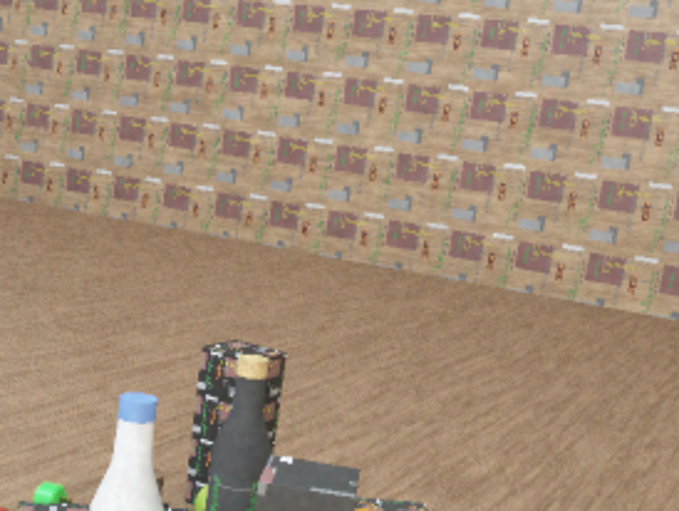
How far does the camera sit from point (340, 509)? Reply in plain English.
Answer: I'd estimate 83.9 centimetres.
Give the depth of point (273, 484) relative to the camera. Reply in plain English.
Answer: The depth is 84.1 centimetres.
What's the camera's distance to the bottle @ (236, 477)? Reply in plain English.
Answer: Roughly 108.0 centimetres from the viewpoint.
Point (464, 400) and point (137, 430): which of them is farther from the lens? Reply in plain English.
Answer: Point (464, 400) is the more distant one.
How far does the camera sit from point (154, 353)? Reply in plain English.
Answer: Looks like 209.9 centimetres.
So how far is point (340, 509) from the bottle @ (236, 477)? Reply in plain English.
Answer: Best guess: 26.2 centimetres.
